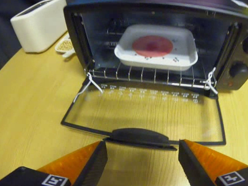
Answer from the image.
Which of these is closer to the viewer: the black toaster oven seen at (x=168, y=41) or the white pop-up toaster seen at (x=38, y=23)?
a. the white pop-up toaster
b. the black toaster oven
b
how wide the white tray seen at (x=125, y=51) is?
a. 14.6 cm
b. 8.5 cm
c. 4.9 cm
a
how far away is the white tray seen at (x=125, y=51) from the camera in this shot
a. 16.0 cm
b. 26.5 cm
b
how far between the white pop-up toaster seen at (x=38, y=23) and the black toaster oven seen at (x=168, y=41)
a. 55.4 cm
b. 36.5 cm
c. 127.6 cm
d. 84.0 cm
b
